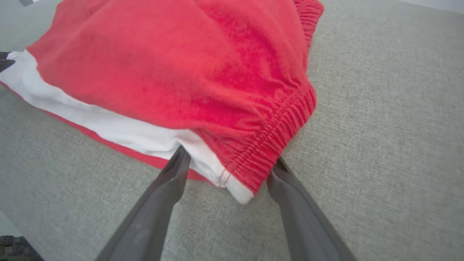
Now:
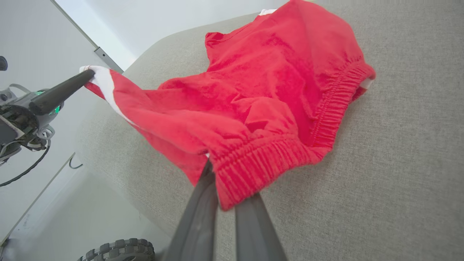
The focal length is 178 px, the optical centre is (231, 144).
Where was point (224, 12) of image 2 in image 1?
out of view
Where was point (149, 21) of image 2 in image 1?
out of view
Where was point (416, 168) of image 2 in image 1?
[375, 191]
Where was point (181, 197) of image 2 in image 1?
[42, 197]
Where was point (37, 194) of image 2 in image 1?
out of view
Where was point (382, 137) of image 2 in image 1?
[339, 145]
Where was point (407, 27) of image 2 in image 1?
[374, 25]
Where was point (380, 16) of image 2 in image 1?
[348, 8]
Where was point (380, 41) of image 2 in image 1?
[346, 32]
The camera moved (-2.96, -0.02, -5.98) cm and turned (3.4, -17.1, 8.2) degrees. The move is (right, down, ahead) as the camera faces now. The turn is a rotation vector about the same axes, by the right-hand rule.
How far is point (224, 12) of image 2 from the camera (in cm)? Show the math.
Same point in image 1: out of view, so can't triangulate
Depth by eye: about 62.2 cm
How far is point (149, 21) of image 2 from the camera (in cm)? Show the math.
Same point in image 1: out of view, so can't triangulate
Depth by eye: about 81.3 cm
